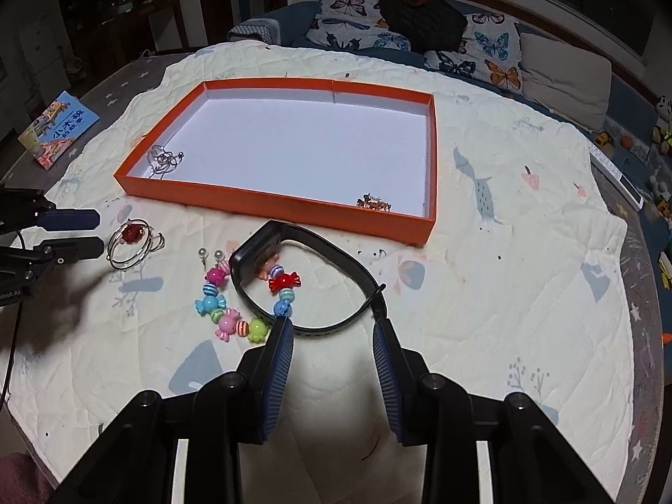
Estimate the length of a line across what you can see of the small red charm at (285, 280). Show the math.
True size ≈ 2.1 cm
Edges: (268, 286), (299, 277)
Apparent size = √((299 - 268)² + (286 - 277)²) = 32 px
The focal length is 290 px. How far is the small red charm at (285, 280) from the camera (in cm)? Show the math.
Distance from the camera = focal length · true size / apparent size = 290 · 2.1 / 32 = 19.0 cm
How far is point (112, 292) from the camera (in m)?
0.186
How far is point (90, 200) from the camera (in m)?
0.246
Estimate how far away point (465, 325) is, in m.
0.175
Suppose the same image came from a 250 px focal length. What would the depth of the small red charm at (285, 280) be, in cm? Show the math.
Distance from the camera = focal length · true size / apparent size = 250 · 2.1 / 32 = 16.4 cm
